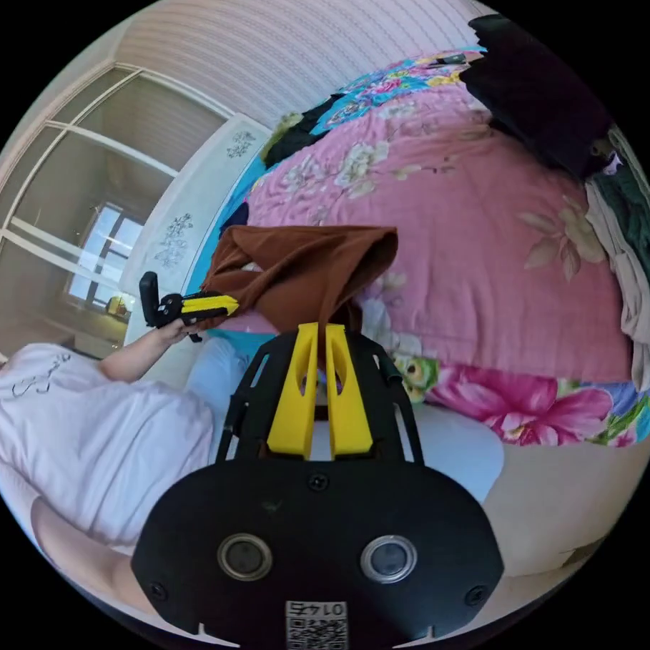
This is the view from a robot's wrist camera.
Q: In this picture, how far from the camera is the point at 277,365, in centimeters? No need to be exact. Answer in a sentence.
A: The depth of the point at 277,365 is 9 cm.
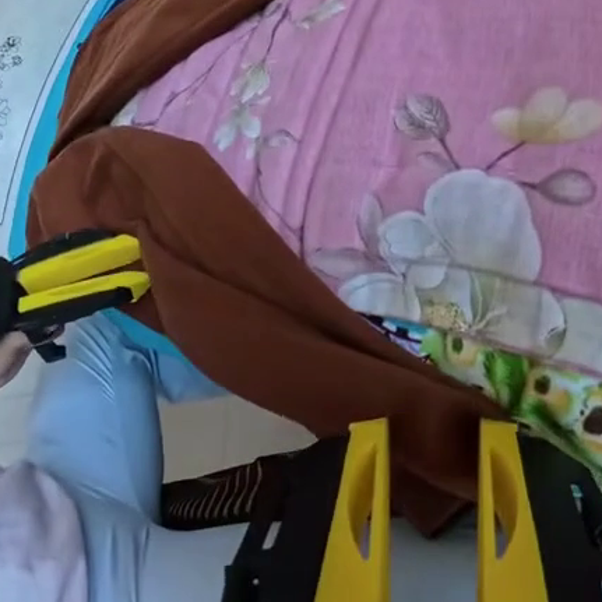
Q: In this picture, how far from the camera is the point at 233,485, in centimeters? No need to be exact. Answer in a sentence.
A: The depth of the point at 233,485 is 34 cm.
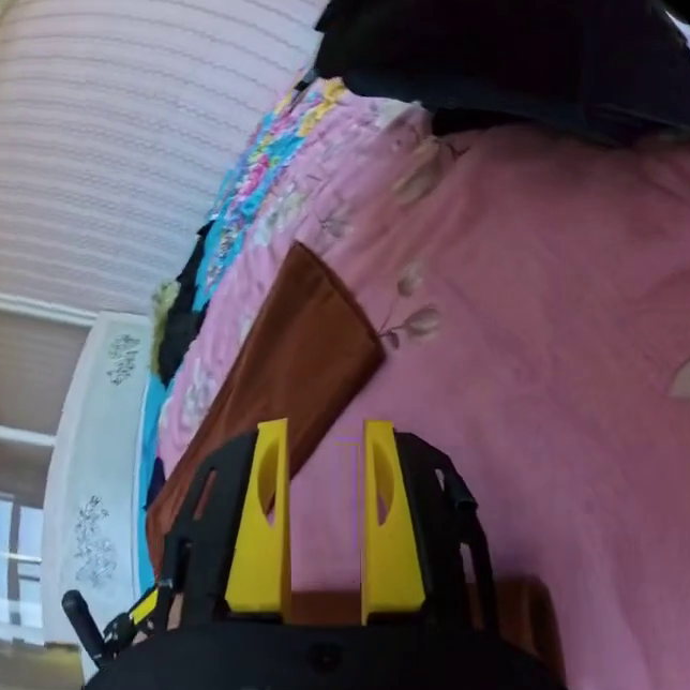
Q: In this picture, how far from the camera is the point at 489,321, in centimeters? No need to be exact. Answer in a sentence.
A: The depth of the point at 489,321 is 14 cm.
